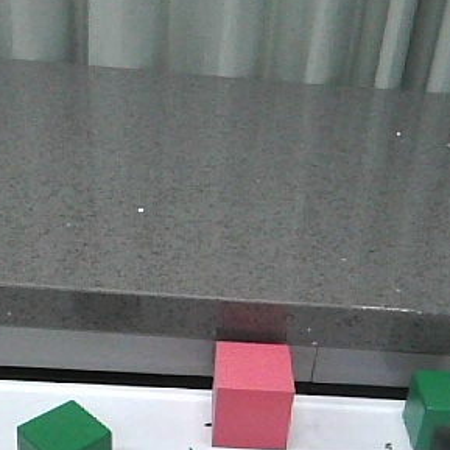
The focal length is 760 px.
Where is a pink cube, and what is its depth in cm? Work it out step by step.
Position in the image: (253, 374)
Edges: (250, 448), (255, 345)
Size in the image = sqrt((255 - 250)^2 + (448 - 345)^2) = 103 px
Real size: about 8.1 cm
Depth = focal length * real size / size in the image = 760 * 8.1 / 103 = 59.8 cm
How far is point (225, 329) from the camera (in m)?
0.627
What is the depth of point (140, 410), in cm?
63.3
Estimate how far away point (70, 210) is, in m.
0.724
